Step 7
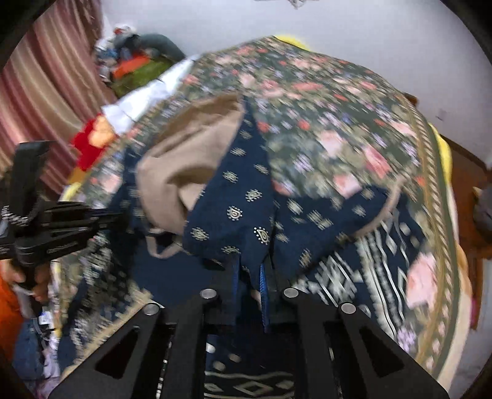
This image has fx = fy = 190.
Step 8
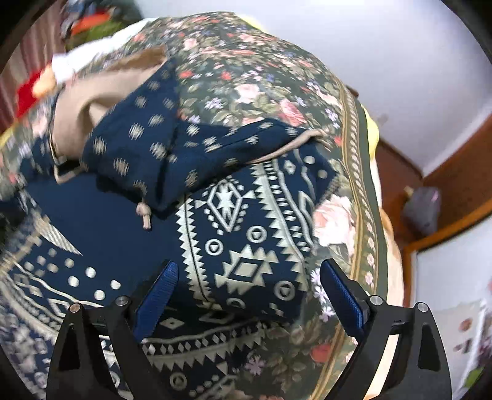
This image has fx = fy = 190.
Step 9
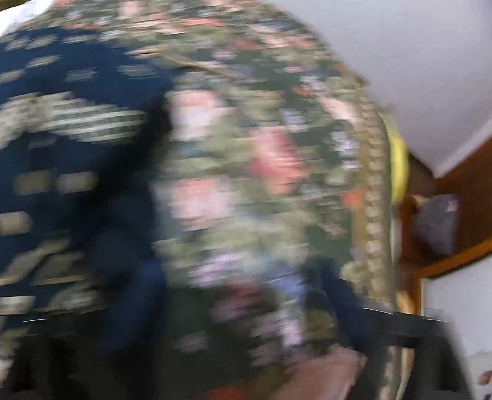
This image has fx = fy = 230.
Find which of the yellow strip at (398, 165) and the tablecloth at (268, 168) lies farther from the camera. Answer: the yellow strip
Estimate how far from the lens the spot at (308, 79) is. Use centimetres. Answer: 26.5 cm
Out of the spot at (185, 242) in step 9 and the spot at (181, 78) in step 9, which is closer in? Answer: the spot at (185, 242) in step 9
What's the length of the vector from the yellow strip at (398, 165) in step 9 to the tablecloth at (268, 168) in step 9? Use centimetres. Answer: 22.6 cm
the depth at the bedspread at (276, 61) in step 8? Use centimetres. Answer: 32.6 cm
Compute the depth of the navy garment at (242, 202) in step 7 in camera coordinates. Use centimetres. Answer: 13.7 cm
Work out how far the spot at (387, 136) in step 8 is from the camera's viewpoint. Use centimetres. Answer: 128.1 cm
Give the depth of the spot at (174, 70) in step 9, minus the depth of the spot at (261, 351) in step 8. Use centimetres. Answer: 5.8 cm
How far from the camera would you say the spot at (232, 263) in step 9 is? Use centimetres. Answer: 13.1 cm
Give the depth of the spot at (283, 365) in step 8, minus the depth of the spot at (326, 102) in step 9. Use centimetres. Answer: -14.8 cm
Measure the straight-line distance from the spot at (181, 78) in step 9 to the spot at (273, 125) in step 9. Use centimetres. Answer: 9.2 cm
